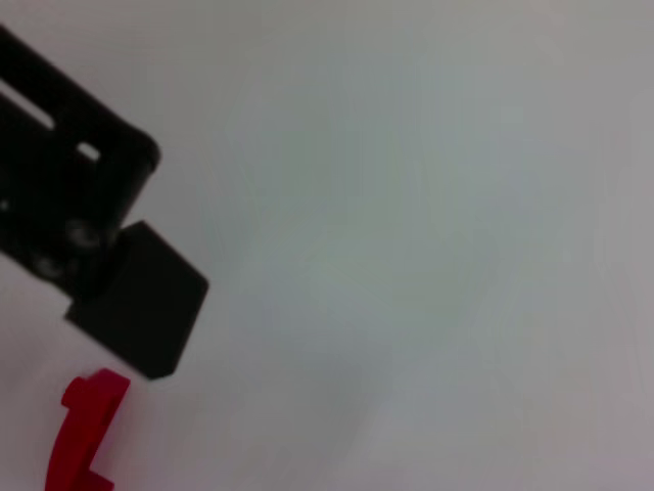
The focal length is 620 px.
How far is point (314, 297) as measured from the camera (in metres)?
0.186

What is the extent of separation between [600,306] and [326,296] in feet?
0.261

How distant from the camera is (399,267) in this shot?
0.185 m

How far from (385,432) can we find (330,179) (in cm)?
7.8

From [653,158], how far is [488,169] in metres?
0.046

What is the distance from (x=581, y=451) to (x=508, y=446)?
0.070 ft

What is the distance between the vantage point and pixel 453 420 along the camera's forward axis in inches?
7.36

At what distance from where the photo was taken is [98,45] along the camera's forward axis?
0.606 feet

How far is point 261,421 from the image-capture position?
0.190 metres

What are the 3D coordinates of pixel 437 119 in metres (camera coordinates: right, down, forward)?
(0.034, -0.038, 0.182)

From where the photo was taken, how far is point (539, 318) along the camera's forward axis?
0.184 meters

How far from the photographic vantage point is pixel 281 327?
18.7cm

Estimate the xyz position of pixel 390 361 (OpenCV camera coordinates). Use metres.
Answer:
(0.021, 0.034, 0.187)

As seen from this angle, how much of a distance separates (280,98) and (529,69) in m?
0.072

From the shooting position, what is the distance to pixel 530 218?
0.598 ft

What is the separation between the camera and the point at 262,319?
0.615 feet

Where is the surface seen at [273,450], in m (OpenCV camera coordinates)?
(-0.014, 0.061, 0.190)

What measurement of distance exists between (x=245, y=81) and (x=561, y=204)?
0.324 feet
